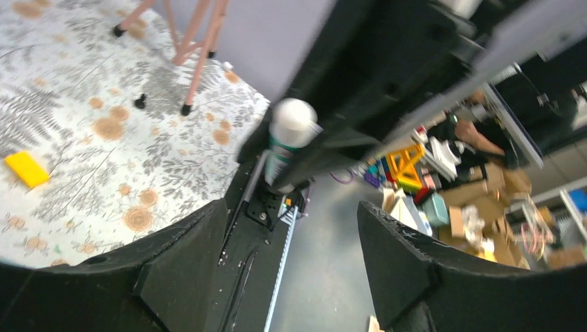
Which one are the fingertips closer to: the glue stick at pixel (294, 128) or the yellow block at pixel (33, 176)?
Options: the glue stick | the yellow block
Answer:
the glue stick
